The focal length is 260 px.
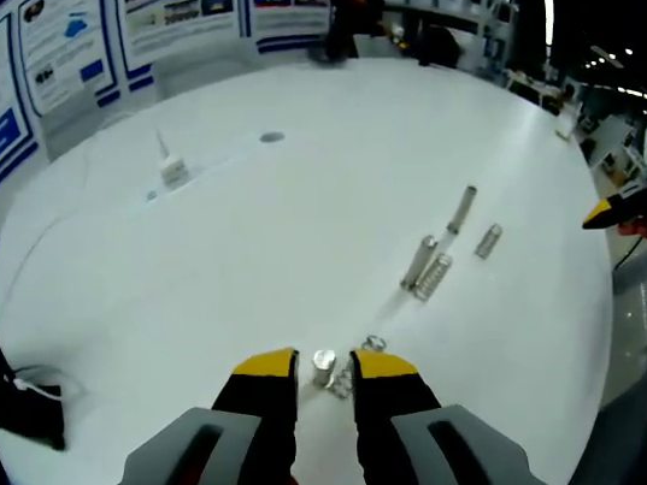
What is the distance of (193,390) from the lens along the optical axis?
147 mm

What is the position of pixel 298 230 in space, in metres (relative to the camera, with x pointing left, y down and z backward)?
(0.025, -0.012, -0.253)

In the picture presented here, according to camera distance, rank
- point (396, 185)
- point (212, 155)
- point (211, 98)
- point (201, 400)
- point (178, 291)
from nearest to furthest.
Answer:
point (201, 400) → point (178, 291) → point (396, 185) → point (212, 155) → point (211, 98)

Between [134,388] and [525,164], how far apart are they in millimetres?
680

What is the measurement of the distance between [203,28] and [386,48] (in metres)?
1.327

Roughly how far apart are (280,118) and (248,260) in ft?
1.098

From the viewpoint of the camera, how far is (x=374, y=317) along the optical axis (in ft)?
0.637

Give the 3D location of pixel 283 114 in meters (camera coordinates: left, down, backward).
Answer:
(0.078, -0.252, -0.458)

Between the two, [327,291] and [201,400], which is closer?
[201,400]

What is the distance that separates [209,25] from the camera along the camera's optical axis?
1232 millimetres

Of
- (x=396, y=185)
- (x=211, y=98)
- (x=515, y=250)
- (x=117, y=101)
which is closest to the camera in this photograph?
(x=515, y=250)

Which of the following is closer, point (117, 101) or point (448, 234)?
point (448, 234)

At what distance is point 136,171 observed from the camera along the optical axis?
334 millimetres

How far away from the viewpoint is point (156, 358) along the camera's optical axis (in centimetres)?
15.8

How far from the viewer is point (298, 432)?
0.135 metres

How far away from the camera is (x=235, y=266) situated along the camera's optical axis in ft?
0.728

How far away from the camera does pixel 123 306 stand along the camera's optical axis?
184 millimetres

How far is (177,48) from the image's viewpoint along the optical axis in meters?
1.206

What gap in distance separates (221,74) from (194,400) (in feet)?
3.236

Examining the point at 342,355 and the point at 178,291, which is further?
the point at 178,291

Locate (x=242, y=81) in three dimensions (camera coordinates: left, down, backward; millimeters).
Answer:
(269, -537, -701)

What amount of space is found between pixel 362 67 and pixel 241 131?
0.756m

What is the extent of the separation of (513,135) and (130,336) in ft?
2.744
